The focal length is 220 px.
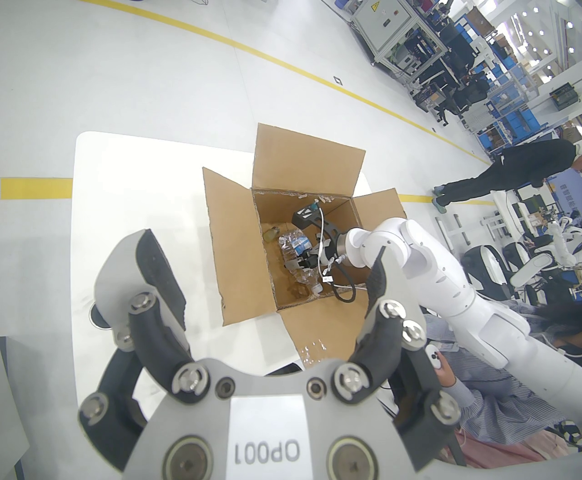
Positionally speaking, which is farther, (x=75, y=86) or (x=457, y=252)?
(x=457, y=252)

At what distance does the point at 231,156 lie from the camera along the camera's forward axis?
632 mm

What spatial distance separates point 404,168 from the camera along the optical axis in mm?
2882

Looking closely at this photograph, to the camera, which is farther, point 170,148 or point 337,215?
point 337,215

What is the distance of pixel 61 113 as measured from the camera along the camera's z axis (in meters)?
0.967

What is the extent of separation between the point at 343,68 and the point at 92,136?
11.678 feet

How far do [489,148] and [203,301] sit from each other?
8982 mm

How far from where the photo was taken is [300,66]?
7.650 ft

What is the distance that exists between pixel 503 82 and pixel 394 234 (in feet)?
26.752

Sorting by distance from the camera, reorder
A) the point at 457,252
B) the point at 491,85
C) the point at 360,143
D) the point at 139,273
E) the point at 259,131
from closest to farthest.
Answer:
the point at 139,273, the point at 259,131, the point at 360,143, the point at 457,252, the point at 491,85

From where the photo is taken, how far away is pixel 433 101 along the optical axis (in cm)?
437.0

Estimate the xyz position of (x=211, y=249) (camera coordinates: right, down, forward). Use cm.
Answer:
(-15.3, 2.9, 50.8)

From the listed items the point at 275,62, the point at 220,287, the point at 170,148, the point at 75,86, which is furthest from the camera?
the point at 275,62

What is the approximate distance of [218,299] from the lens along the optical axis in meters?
0.476

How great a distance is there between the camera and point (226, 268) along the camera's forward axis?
0.953 feet

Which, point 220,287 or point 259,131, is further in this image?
point 259,131

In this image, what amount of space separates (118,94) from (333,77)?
2.522 m

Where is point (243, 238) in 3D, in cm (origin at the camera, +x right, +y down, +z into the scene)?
(-5.3, 0.2, 34.5)

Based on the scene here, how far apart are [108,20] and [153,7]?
0.450 meters

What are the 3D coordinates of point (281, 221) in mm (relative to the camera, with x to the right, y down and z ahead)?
(14, -45, 624)

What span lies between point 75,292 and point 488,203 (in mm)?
6544

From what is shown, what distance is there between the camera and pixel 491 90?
5.047 metres

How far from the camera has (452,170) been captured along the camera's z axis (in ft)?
13.377
